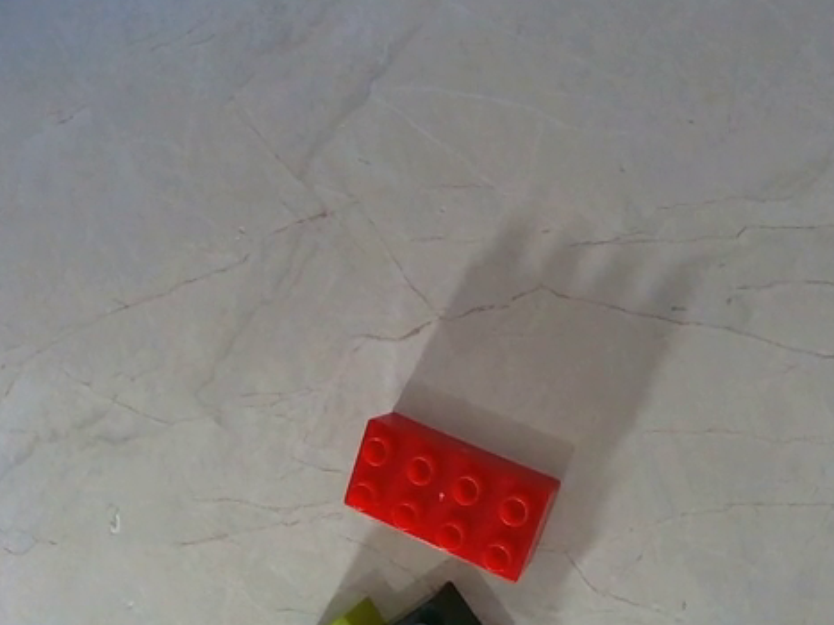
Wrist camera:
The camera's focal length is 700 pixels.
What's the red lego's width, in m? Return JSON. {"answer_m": 0.034}
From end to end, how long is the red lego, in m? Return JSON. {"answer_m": 0.063}
